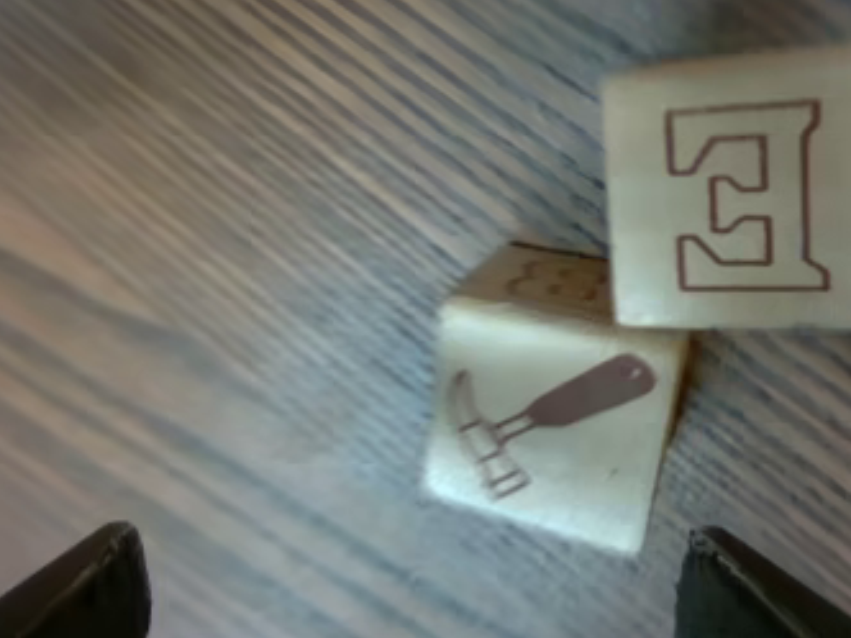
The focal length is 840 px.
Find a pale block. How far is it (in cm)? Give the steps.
Position in the image: (754, 139)
Edge pixels: (754, 55), (754, 326)
Size in the image = 326 - 55 = 271 px
Physical size ≈ 2.9 cm
Distance from the camera = focal length * physical size / size in the image = 840 * 2.9 / 271 = 9.0 cm
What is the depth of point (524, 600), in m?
0.15
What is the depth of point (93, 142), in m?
0.16
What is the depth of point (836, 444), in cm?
12.1
